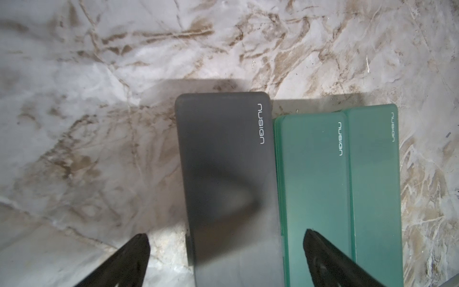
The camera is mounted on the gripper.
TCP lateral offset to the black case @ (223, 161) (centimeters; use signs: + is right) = -0.2
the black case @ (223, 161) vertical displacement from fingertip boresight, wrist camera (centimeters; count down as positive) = -3.3
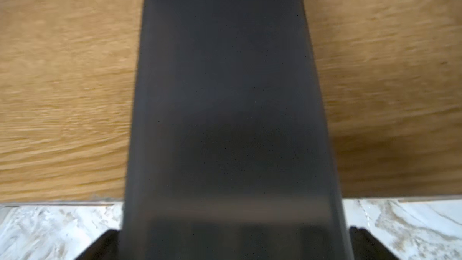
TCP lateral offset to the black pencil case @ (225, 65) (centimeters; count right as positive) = -0.5
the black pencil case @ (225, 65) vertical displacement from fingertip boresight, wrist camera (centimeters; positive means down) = -5.4
